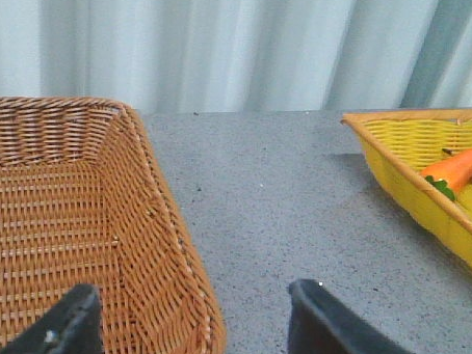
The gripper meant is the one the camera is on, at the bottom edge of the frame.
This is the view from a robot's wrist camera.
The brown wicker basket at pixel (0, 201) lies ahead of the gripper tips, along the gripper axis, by 31.3 centimetres.
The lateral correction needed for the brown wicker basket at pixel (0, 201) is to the left.
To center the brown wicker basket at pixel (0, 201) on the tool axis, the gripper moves 16.0 centimetres to the left and 8.6 centimetres down.
